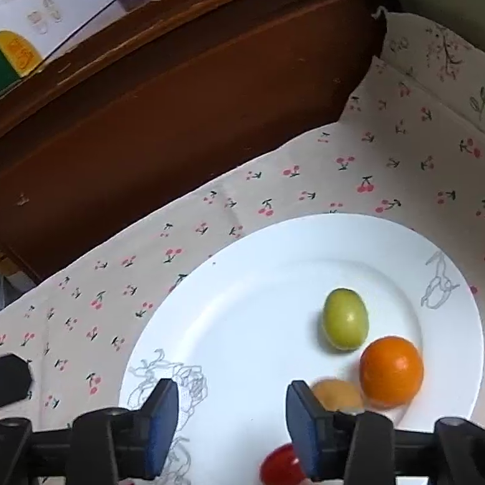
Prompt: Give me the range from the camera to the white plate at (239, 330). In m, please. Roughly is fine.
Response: 0.28 m

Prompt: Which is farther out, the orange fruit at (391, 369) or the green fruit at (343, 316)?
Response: the green fruit

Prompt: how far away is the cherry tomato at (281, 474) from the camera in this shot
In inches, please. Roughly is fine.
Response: 7 in

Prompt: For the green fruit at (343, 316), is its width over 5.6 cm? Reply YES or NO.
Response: NO

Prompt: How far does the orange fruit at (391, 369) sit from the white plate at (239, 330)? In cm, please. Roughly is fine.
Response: 11 cm

